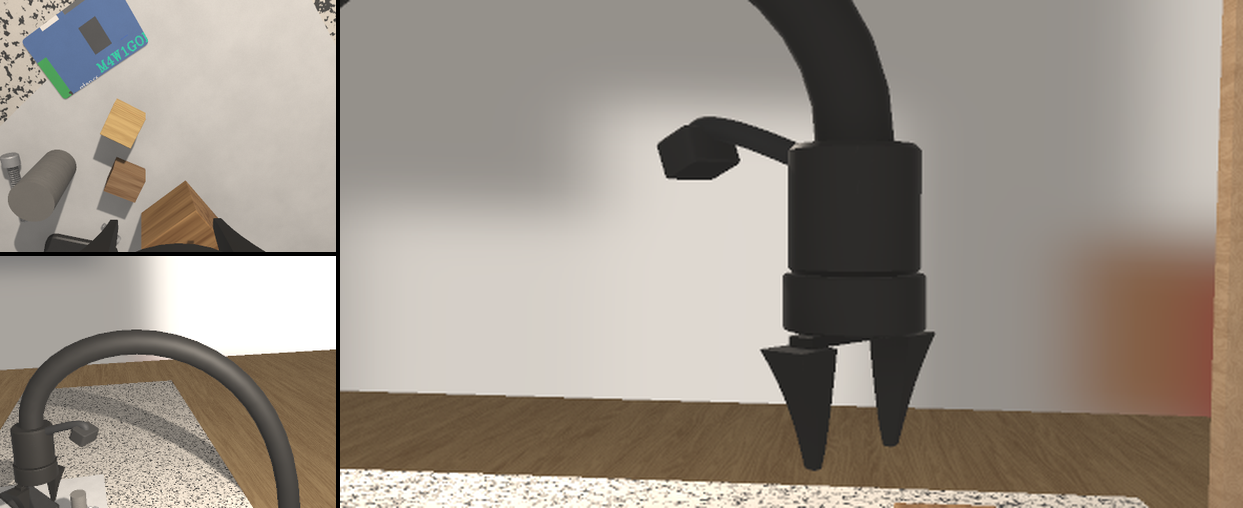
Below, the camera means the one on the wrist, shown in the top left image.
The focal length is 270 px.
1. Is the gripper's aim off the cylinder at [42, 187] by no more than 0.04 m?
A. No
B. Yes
A
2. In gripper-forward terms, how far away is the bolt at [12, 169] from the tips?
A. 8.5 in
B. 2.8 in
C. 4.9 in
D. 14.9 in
B
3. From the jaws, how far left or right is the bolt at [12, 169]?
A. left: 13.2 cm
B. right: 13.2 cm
A
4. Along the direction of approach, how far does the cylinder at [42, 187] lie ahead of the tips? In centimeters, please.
1.4 cm
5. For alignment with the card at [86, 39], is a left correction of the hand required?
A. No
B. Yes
B
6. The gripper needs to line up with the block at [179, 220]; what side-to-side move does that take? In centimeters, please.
right: 1.3 cm
